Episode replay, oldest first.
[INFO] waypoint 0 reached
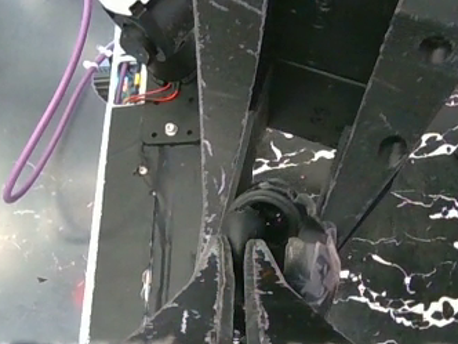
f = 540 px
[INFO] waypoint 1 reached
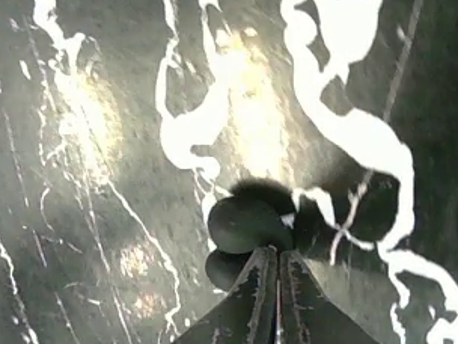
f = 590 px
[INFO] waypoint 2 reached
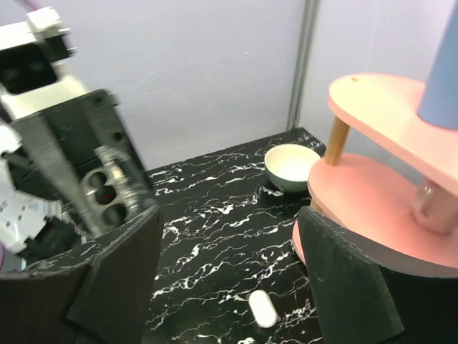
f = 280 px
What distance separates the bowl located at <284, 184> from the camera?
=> Its depth is about 71.3 centimeters.
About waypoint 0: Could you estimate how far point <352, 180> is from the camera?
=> Depth: 15.5 centimeters.
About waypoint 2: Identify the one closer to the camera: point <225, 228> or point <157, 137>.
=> That's point <225, 228>.
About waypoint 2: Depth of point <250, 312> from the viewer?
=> About 52.5 centimeters.
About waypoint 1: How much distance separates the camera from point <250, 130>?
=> It's about 15.0 centimeters away.
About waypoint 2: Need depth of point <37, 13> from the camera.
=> 21.5 centimeters.
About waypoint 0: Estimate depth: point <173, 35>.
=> I'd estimate 50.9 centimeters.
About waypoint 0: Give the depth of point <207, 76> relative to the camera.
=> Roughly 15.4 centimeters from the viewpoint.
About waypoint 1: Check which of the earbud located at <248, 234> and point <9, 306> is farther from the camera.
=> Point <9, 306>, by depth.
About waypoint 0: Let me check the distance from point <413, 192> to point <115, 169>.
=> Best guess: 31.5 centimeters.
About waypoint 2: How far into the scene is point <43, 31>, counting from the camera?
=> The depth is 20.9 centimeters.
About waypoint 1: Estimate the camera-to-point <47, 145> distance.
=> The camera is 17.5 centimeters from point <47, 145>.
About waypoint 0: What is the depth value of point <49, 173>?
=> Point <49, 173> sits about 61.5 centimeters away.
